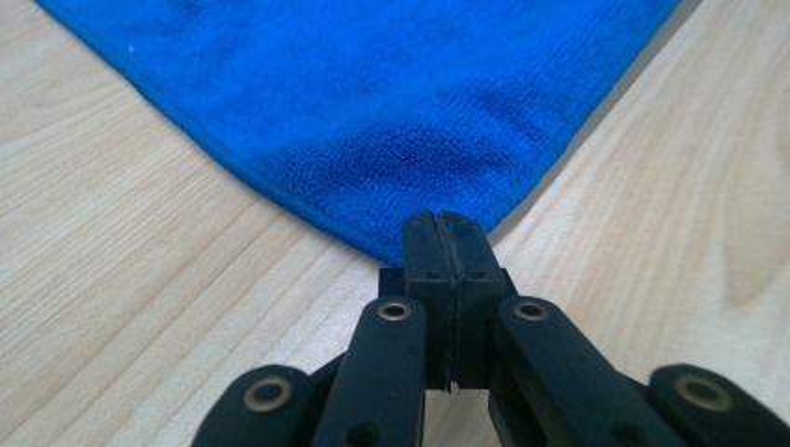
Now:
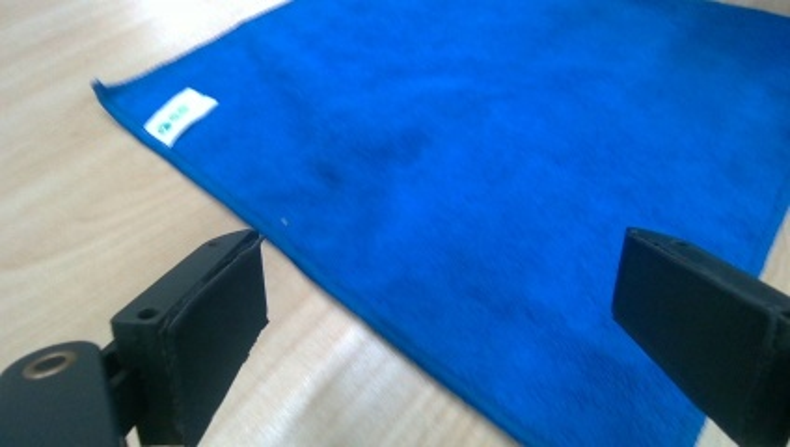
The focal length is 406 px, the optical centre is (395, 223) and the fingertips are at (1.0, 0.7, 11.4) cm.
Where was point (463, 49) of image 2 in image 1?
out of view
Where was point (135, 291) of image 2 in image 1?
[91, 175]
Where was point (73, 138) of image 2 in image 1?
[27, 24]
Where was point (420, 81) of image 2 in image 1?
out of view
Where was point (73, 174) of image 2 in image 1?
[28, 60]
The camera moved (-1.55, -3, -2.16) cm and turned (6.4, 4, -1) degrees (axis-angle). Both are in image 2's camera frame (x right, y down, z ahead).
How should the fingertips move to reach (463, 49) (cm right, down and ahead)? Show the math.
Match in image 1: out of view, so can't triangulate
Depth by eye: about 24.4 cm
Right of the camera = (x - centre x) * depth / focal length = (463 - 395) * 24.4 / 406 = 4.1 cm
Down from the camera = (y - centre y) * depth / focal length = (49 - 223) * 24.4 / 406 = -10.5 cm
From the fingertips = (right, down, depth) - fingertips = (4.1, -10.5, 24.4) - (1.0, 0.7, 11.4) = (3.1, -11.2, 13.0) cm
Between the fingers? no
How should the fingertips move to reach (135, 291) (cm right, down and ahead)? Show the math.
Match in image 1: (91, 175)
Lens distortion: small
Without the rotation = (91, 175) rotated by (-6.4, -4, 1) degrees = (48, 213)
Shift in x = 48 - 135 = -87 px
Pixels from centre = 48 - 395 = -347 px
Depth = (focal length * move right - pixels from centre * move ahead) / shift = (406 * (-1.55) - (-347) * (-2.16)) / (-87) = (-629.3 - 749.52) / (-87) = -1378.82 / (-87) = 15.8 cm
Right of the camera = (x - centre x) * depth / focal length = (135 - 395) * 15.8 / 406 = -10.1 cm
Down from the camera = (y - centre y) * depth / focal length = (291 - 223) * 15.8 / 406 = 2.6 cm
From the fingertips = (right, down, depth) - fingertips = (-10.1, 2.6, 15.8) - (1.0, 0.7, 11.4) = (-11.1, 1.9, 4.4) cm
Between the fingers? no
